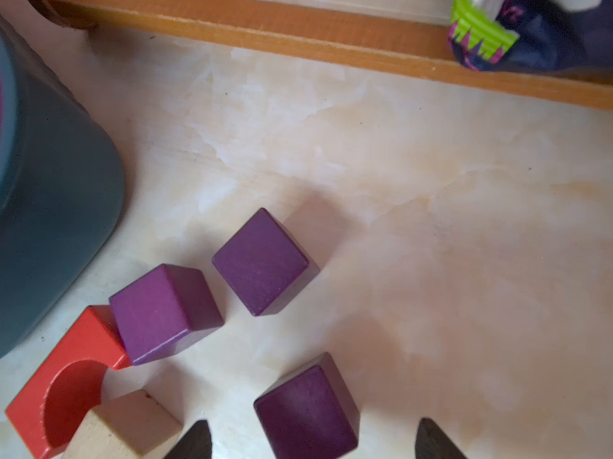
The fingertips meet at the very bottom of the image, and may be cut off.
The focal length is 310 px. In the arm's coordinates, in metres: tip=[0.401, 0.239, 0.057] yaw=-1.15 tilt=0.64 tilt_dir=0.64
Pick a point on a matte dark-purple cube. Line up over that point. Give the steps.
Matte dark-purple cube: pixel (166, 313)
Where the gripper would land: (317, 424)
Error right in the image ≈ -0.061 m
Error up in the image ≈ 0.036 m
Image right, in the arm's axes = (cos(yaw), sin(yaw)) = (cos(-1.15), sin(-1.15)) = (0.408, -0.913)
Image up, in the arm's axes = (-sin(yaw), cos(yaw)) = (0.913, 0.408)
Move = error right · image right + error up · image up = -0.061 · (0.408, -0.913) + 0.036 · (0.913, 0.408) = (0.008, 0.070) m
New position = tip + move = (0.401, 0.239) + (0.008, 0.070) = (0.409, 0.309) m
Distance to move = √(0.008² + 0.070²) = 0.070 m
Lined up already (within 0.02 m)? 0.070 ≥ 0.02, so no
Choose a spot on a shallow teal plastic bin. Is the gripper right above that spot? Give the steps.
Shallow teal plastic bin: pixel (41, 218)
Where the gripper would land: (317, 424)
Error right in the image ≈ -0.102 m
Error up in the image ≈ 0.068 m
Image right, in the arm's axes = (cos(yaw), sin(yaw)) = (cos(-1.15), sin(-1.15)) = (0.408, -0.913)
Image up, in the arm's axes = (-sin(yaw), cos(yaw)) = (0.913, 0.408)
Move = error right · image right + error up · image up = -0.102 · (0.408, -0.913) + 0.068 · (0.913, 0.408) = (0.020, 0.121) m
New position = tip + move = (0.401, 0.239) + (0.020, 0.121) = (0.421, 0.360) m
Distance to move = √(0.020² + 0.121²) = 0.123 m
Lined up (within 0.02 m)? 0.123 ≥ 0.02, so no
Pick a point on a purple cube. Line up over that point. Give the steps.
Purple cube: pixel (306, 408)
Where the gripper would land: (317, 424)
Error right in the image ≈ -0.004 m
Error up in the image ≈ 0.005 m
Image right, in the arm's axes = (cos(yaw), sin(yaw)) = (cos(-1.15), sin(-1.15)) = (0.408, -0.913)
Image up, in the arm's axes = (-sin(yaw), cos(yaw)) = (0.913, 0.408)
Move = error right · image right + error up · image up = -0.004 · (0.408, -0.913) + 0.005 · (0.913, 0.408) = (0.003, 0.006) m
New position = tip + move = (0.401, 0.239) + (0.003, 0.006) = (0.404, 0.245) m
Distance to move = √(0.003² + 0.006²) = 0.007 m
Lined up already (within 0.02 m)? 0.007 < 0.02, so yes
